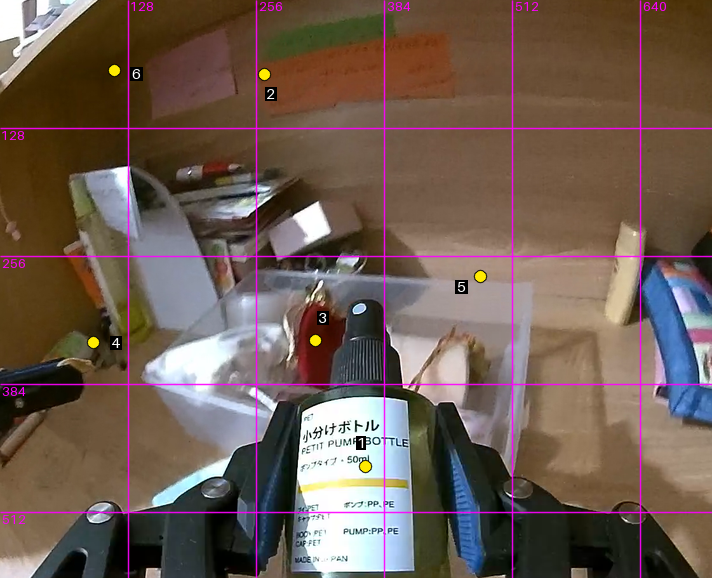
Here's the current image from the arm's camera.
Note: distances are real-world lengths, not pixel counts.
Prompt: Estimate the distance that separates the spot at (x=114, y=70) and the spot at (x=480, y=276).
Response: Roughly 57.3 centimeters.

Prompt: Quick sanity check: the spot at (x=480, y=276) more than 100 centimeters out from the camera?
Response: No.

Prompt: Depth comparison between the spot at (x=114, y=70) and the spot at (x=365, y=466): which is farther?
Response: The spot at (x=114, y=70), I'd say.

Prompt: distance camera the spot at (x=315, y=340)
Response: 27.2 centimeters or so.

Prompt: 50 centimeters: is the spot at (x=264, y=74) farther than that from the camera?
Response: No.

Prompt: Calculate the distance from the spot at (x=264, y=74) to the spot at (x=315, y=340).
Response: That's roughly 30.0 centimeters.

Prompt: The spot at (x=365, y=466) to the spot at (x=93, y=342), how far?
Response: The distance is about 49.1 centimeters.

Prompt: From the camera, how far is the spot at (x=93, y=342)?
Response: Roughly 42.7 centimeters.

